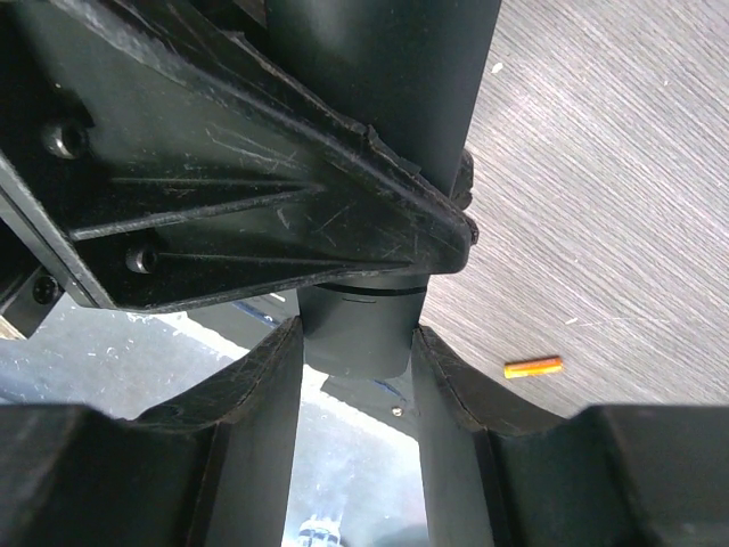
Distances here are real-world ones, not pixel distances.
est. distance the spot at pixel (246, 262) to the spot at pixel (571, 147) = 20.9 centimeters
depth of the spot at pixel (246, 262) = 10.3 centimeters
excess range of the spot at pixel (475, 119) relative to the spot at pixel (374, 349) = 9.4 centimeters
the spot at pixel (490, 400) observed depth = 7.9 centimeters
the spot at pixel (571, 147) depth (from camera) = 24.3 centimeters
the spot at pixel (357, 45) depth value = 7.3 centimeters
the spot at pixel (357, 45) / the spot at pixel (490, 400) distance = 6.5 centimeters
